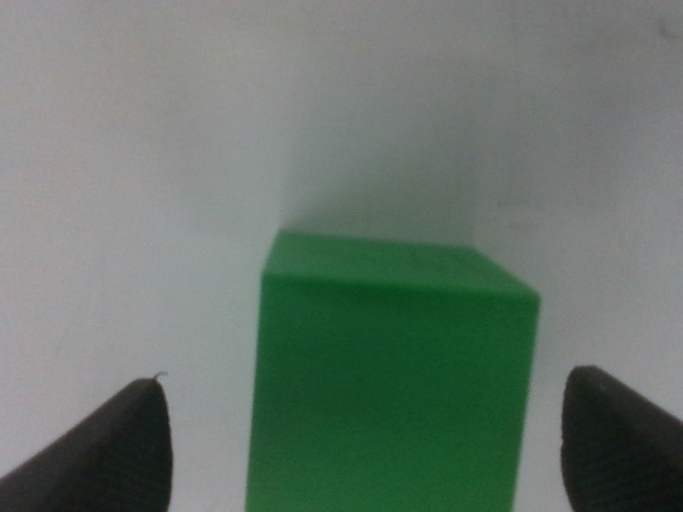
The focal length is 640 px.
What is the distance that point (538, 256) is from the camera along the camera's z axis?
6.40 inches

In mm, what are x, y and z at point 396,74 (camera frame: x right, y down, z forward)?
(13, -43, 153)

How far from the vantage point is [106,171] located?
152mm

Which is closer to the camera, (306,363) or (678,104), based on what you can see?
(306,363)

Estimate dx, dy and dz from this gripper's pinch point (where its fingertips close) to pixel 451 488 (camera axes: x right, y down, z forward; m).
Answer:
(0.016, 0.013, 0.002)

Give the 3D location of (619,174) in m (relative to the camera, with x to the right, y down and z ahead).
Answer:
(0.069, -0.020, 0.161)

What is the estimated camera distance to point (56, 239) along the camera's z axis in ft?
0.507

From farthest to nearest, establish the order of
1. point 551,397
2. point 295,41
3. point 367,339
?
point 551,397, point 295,41, point 367,339

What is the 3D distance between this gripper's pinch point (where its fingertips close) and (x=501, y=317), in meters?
0.032

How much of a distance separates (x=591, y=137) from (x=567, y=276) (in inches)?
1.38

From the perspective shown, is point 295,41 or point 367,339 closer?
point 367,339

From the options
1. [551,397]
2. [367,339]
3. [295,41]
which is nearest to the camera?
[367,339]

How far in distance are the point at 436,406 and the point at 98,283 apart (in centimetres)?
8.8

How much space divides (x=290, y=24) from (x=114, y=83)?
43 mm

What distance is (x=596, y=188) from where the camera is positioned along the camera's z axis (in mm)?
161

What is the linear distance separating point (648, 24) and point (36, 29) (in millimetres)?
142

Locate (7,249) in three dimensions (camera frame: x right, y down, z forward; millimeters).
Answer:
(-79, -2, 154)

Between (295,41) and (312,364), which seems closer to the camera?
(312,364)

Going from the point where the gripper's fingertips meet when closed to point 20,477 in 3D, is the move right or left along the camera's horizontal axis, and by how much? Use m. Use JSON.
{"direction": "left", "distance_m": 0.046}

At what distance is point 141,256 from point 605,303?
0.117 m

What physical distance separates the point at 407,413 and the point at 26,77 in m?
0.112

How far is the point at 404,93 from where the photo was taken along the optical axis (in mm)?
154

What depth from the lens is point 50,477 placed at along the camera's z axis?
8.3 cm

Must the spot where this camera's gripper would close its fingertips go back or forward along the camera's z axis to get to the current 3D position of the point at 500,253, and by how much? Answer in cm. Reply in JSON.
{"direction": "forward", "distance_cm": 4.3}

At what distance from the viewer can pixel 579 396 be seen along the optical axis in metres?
0.110

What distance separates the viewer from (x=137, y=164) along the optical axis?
152 mm

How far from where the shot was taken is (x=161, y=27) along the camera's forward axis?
14.7 centimetres
